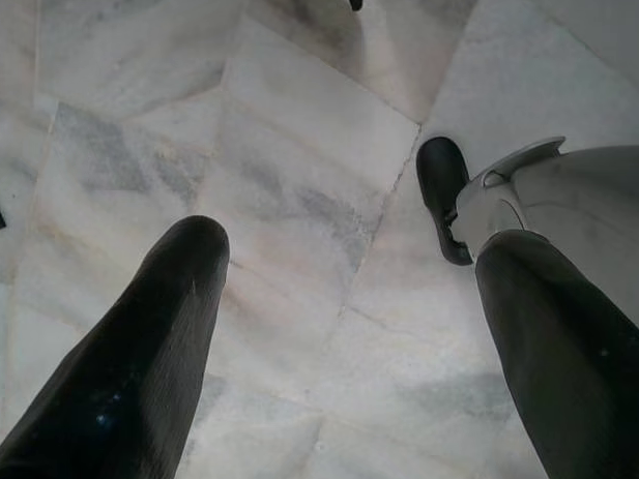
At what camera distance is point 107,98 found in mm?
564

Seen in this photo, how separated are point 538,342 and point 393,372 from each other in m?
0.57

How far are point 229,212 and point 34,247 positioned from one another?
306 mm

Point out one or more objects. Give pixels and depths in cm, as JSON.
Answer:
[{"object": "marble floor", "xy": [298, 147], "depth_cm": 56.0}]

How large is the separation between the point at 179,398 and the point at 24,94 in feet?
2.21

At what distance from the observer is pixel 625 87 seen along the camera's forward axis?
0.49 metres

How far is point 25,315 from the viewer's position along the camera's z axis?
2.103 feet

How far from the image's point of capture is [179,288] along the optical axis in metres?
0.07

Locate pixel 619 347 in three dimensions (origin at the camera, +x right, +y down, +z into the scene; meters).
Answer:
(0.045, 0.016, 0.062)

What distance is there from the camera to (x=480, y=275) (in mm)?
102

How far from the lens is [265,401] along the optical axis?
63.8 cm

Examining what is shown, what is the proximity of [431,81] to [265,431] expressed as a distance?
0.56 m

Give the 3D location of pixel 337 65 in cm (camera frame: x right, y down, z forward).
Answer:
(2.3, -22.2, 53.2)

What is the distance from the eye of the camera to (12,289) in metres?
0.64

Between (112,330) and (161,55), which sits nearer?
(112,330)

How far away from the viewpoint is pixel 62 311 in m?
0.63

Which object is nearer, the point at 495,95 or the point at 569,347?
the point at 569,347
